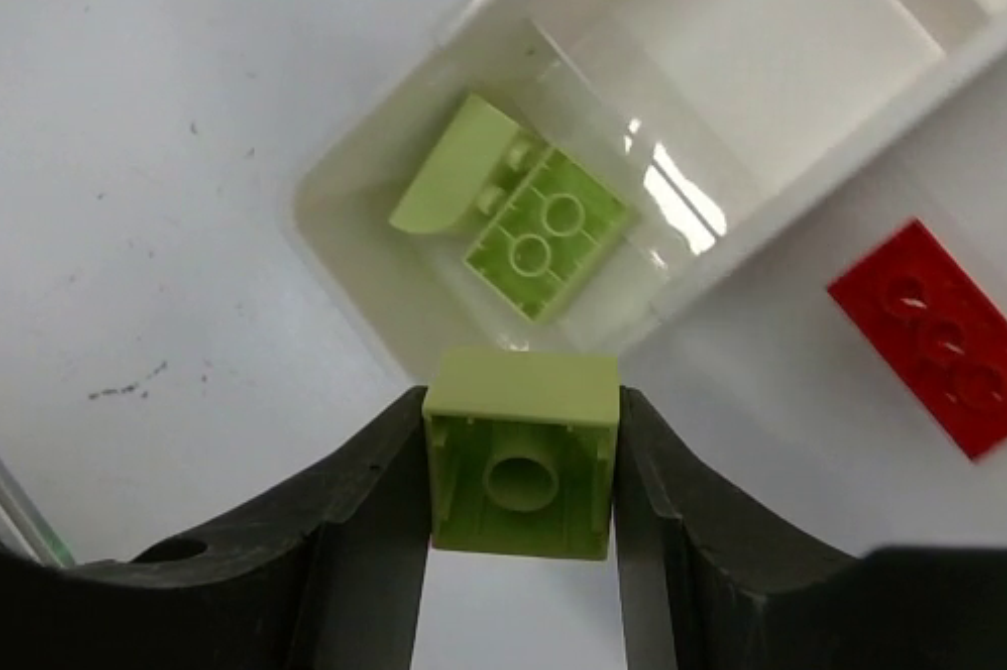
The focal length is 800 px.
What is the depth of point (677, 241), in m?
0.251
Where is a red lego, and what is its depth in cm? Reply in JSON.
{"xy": [907, 293], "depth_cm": 22.2}
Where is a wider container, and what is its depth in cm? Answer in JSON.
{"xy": [735, 25], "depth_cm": 24.5}
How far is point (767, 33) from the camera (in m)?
0.242
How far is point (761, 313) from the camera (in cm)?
25.0
